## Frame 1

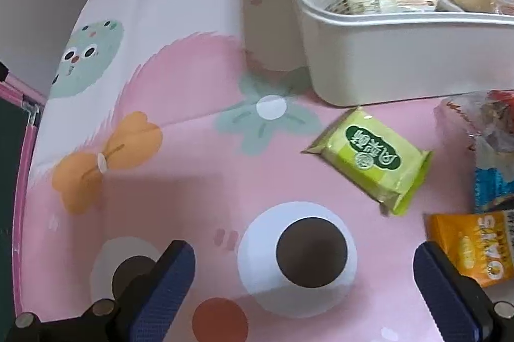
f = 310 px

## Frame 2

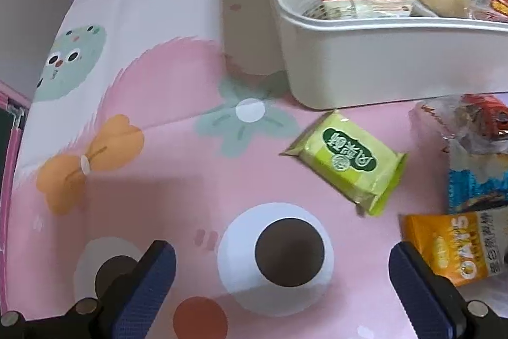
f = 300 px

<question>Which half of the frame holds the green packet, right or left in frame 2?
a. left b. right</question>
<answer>b</answer>
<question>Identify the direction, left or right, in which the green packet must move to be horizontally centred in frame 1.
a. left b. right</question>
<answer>a</answer>
